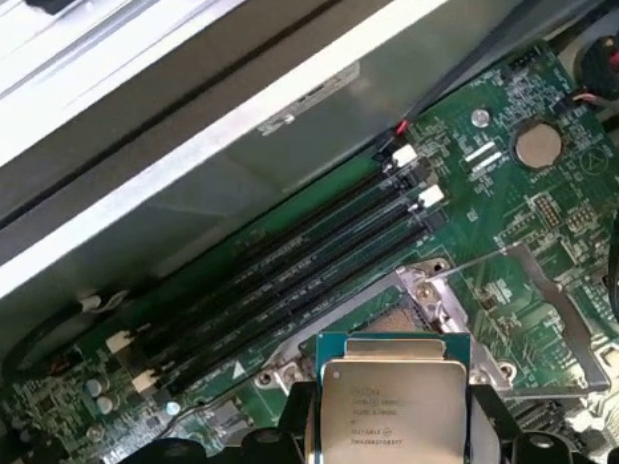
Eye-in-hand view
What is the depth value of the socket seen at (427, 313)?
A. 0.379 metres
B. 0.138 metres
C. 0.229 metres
C. 0.229 metres
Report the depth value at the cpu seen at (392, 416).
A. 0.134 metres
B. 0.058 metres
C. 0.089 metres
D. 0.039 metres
A. 0.134 metres
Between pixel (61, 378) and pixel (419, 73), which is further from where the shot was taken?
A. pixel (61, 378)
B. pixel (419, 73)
A. pixel (61, 378)
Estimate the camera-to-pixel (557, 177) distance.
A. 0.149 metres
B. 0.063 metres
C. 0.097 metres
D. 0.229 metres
D. 0.229 metres
